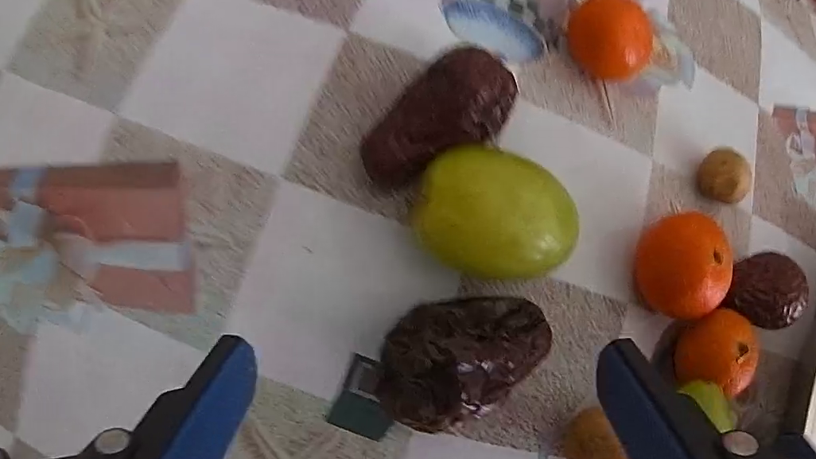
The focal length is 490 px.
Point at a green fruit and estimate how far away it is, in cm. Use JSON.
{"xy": [492, 214], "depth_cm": 13.5}
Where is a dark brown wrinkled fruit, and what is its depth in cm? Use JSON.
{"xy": [771, 285], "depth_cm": 16.4}
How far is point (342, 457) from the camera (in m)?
0.143
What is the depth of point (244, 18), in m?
0.170
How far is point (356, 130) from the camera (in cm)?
16.9
